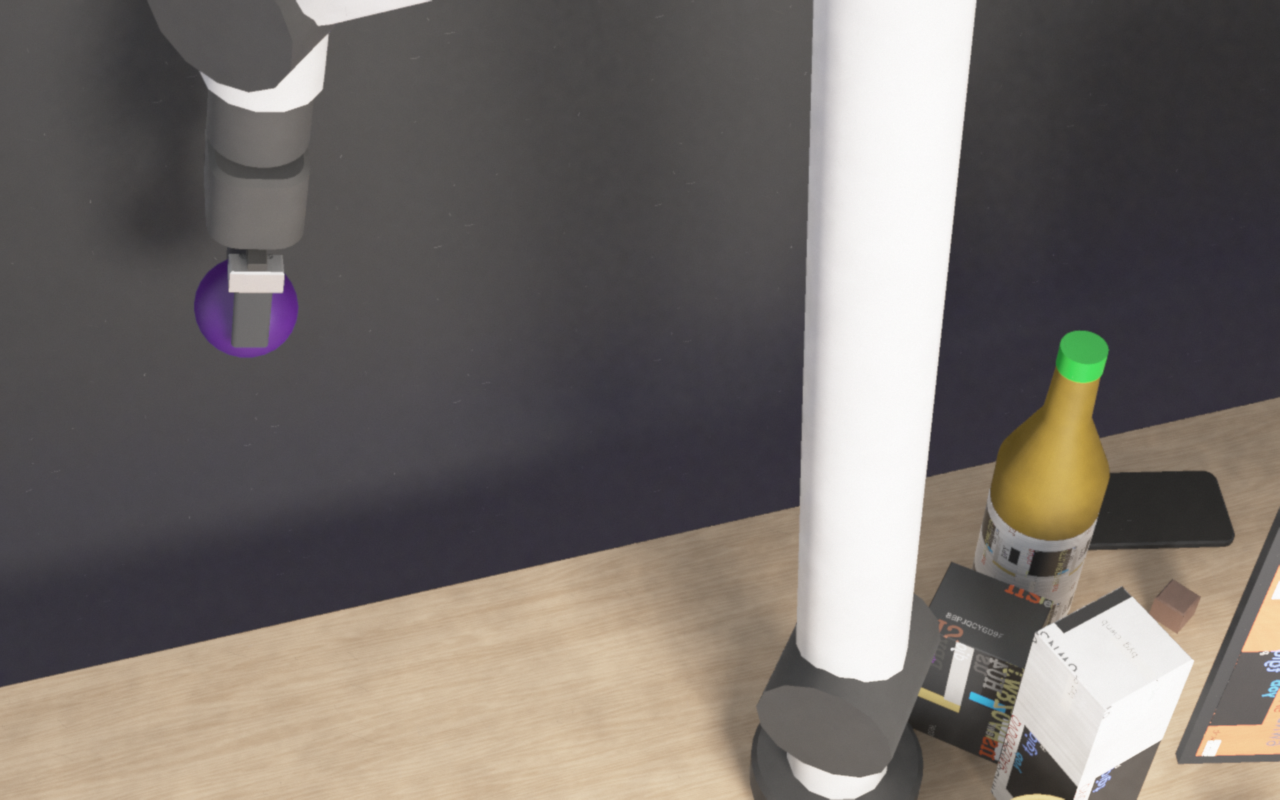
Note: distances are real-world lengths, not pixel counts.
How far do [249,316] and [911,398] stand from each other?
43.2cm

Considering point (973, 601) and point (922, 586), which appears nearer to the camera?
point (973, 601)

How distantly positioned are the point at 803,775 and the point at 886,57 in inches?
23.52

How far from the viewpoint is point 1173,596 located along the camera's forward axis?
1.31 meters

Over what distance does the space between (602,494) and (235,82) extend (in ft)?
2.36

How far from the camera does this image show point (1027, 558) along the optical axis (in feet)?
3.96

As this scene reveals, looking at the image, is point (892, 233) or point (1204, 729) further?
point (1204, 729)

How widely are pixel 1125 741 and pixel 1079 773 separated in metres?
0.04

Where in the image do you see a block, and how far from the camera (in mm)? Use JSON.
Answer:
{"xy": [1174, 606], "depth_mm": 1304}

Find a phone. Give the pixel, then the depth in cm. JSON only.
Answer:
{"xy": [1162, 512], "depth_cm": 138.7}

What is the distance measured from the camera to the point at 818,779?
117.4 cm

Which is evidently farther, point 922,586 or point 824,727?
point 922,586

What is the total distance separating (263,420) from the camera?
140.1cm

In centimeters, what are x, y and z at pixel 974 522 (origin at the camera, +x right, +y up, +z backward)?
(26.8, -9.8, -139.1)

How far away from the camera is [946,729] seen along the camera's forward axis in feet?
4.07

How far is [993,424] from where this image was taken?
1.68 metres

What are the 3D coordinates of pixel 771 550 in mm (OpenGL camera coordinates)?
(104, -119, -1373)

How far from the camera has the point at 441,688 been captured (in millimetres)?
1288

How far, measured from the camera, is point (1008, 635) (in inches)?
46.03
